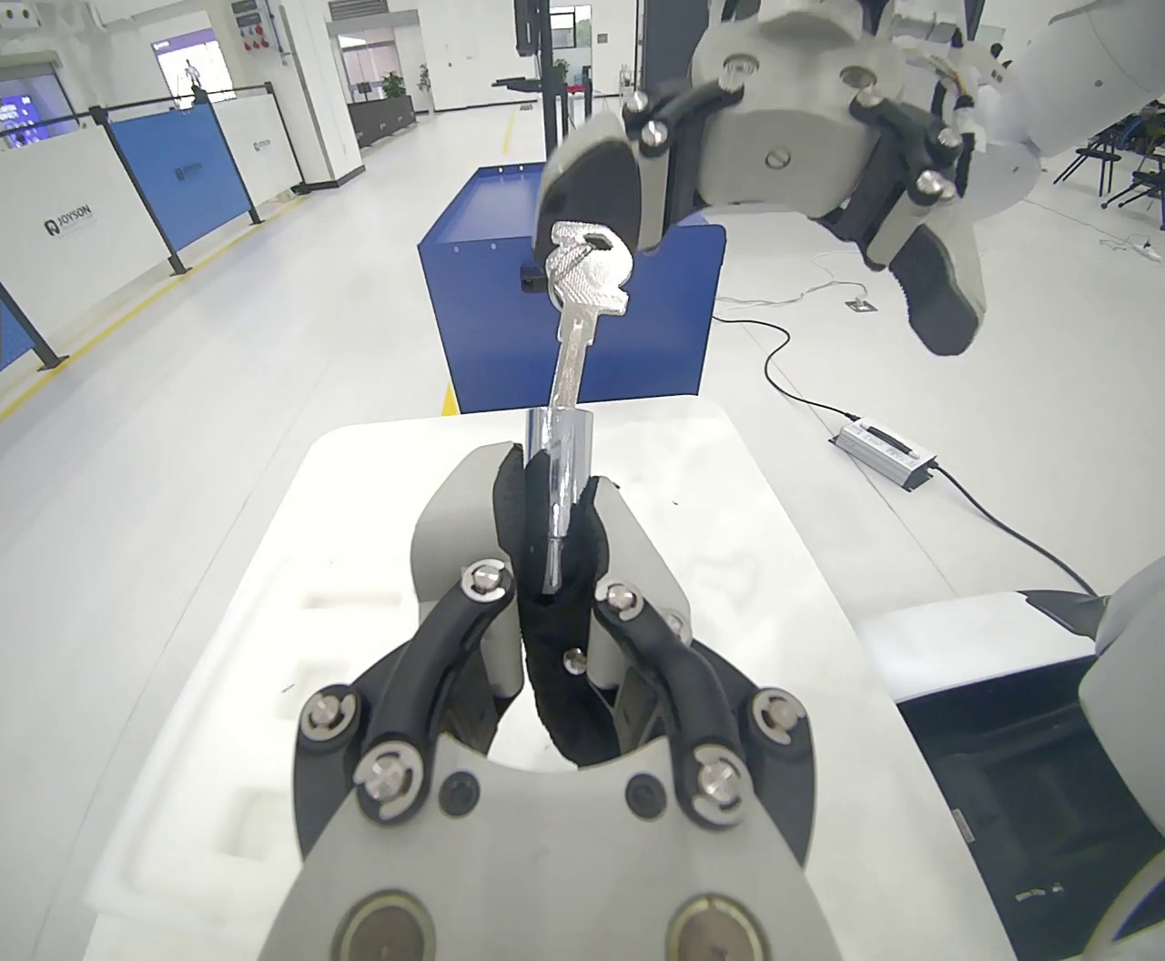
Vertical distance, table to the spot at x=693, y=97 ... 36.2 cm
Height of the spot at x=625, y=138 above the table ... 35.2 cm
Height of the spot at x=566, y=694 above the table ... 25.3 cm
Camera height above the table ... 36.5 cm
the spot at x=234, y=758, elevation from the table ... 2.4 cm
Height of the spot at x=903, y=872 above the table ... 0.0 cm
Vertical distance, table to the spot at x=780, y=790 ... 28.9 cm
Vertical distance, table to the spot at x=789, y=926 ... 29.3 cm
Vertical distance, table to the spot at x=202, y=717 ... 2.6 cm
